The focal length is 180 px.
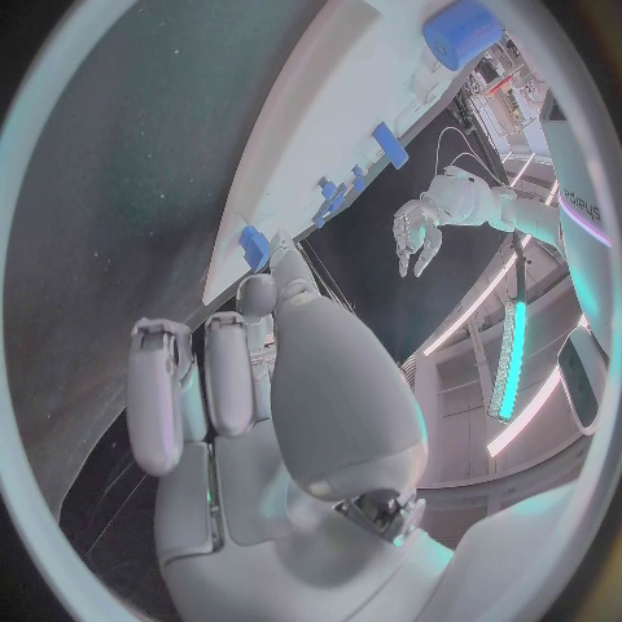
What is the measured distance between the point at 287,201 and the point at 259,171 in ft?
0.155

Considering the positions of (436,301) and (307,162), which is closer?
(307,162)

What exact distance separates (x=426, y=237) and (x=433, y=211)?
52mm

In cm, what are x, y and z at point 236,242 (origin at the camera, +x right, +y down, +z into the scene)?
(-5.4, -4.3, 12.9)

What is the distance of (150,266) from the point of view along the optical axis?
6.9 cm

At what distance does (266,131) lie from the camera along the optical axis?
0.060 meters

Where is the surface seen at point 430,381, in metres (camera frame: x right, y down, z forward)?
(2.065, 0.927, 2.334)

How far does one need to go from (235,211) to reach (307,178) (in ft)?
0.183

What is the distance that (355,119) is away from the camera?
0.261 ft

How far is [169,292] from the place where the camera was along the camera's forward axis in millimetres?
102

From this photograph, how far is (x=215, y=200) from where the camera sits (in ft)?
0.265

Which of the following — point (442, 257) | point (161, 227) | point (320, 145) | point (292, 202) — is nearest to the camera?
point (161, 227)

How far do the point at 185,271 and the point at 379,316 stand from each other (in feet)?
4.349

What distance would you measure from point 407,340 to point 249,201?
1.536 m

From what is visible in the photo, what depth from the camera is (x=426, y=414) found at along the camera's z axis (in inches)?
79.13

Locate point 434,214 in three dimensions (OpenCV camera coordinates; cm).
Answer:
(28.1, -16.7, 29.4)

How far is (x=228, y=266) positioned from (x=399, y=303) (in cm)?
132.5

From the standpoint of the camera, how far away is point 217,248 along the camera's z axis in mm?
113

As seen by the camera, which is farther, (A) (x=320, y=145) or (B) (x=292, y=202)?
(B) (x=292, y=202)

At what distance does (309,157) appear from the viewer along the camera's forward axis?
0.282 feet

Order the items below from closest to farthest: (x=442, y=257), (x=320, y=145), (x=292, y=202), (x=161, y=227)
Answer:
(x=161, y=227), (x=320, y=145), (x=292, y=202), (x=442, y=257)

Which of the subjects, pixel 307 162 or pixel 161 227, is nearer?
pixel 161 227

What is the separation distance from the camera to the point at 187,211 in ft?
0.224
